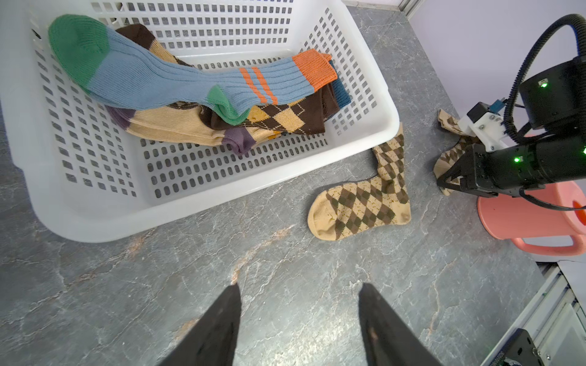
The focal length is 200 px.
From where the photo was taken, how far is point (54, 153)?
0.15m

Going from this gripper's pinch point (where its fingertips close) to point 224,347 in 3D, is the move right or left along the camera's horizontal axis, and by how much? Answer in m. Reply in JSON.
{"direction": "left", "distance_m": 0.027}

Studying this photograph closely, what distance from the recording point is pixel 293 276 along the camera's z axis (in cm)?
27.1

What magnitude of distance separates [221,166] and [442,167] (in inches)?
16.52

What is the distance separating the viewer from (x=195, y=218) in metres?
0.25

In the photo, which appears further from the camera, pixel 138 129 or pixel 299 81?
pixel 299 81

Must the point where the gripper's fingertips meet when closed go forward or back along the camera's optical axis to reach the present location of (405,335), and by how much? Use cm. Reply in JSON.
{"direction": "back", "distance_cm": 3.0}

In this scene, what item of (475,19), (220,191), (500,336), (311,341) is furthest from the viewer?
(475,19)

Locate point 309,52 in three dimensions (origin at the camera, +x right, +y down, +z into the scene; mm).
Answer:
(22, -182, 312)

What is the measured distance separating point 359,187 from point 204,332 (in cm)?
30.9

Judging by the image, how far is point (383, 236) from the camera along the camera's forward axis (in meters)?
0.34

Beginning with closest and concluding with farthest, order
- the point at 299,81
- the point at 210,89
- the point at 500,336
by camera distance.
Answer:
the point at 210,89 < the point at 299,81 < the point at 500,336

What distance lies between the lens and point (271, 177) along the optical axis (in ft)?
0.62

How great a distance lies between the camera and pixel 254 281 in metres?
0.25

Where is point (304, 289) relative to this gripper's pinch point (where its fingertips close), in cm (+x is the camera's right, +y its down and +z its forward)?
(1.2, 8.4, 17.6)

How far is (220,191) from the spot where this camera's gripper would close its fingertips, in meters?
0.11

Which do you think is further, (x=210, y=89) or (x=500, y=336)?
(x=500, y=336)

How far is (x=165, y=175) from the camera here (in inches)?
9.95

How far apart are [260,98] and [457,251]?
0.43 meters

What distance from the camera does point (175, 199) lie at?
25.0cm

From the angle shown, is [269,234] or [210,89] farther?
[269,234]

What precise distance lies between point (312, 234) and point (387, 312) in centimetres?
22.6

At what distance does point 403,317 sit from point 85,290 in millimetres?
393

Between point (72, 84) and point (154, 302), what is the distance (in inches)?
8.35

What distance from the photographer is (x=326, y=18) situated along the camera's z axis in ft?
1.01

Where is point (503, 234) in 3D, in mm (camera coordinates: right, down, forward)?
(419, 102, 413)

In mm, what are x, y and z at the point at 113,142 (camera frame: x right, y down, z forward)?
(-195, -39, 221)
